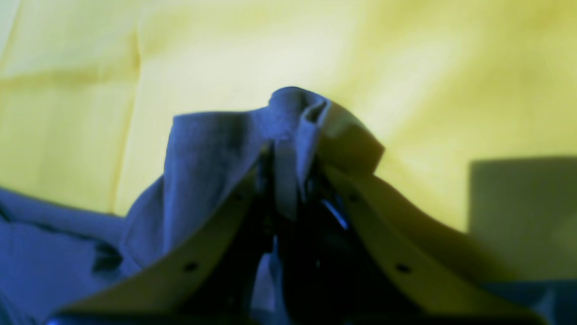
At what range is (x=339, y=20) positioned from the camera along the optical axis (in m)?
0.125

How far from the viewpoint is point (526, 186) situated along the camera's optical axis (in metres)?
0.093

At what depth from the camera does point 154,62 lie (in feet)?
0.568

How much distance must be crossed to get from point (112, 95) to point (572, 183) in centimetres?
24.6

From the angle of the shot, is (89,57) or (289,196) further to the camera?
(89,57)

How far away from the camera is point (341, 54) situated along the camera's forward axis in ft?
0.406

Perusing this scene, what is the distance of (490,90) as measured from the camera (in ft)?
0.326

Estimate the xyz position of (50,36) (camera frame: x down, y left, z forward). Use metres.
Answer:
(-0.106, 0.200, 0.227)

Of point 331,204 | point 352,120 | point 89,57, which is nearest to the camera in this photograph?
point 331,204

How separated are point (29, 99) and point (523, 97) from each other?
1.118 ft

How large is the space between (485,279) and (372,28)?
0.110m

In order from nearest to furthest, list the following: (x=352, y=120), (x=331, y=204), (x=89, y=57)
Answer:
(x=331, y=204) < (x=352, y=120) < (x=89, y=57)

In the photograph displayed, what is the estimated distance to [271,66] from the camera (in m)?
0.138

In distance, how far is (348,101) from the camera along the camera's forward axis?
0.121 metres

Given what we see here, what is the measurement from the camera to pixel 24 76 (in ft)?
0.788

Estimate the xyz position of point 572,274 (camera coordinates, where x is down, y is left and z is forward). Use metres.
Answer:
(0.037, -0.094, 0.085)

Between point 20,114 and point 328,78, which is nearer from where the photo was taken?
point 328,78

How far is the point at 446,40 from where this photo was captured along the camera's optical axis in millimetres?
107

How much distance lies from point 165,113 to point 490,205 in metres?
0.172

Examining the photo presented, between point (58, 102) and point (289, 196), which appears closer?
point (289, 196)

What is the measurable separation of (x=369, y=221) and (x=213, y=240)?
41 mm

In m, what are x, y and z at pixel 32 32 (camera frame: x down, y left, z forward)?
(-0.114, 0.226, 0.239)

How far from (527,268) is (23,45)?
15.18 inches
